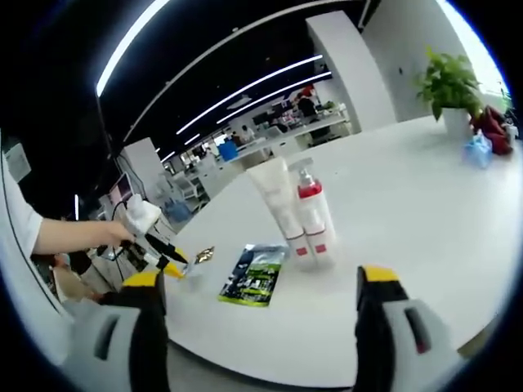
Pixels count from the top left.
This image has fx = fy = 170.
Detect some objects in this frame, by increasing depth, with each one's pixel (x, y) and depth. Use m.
white squeeze tube: [271, 178], 0.252 m
green and black packet: [252, 281], 0.288 m
small gold packet: [207, 254], 0.455 m
computer monitor: [122, 190], 0.635 m
office chair: [189, 192], 3.434 m
blue plastic bag: [176, 211], 3.449 m
computer monitor: [279, 109], 4.477 m
computer monitor: [263, 117], 4.860 m

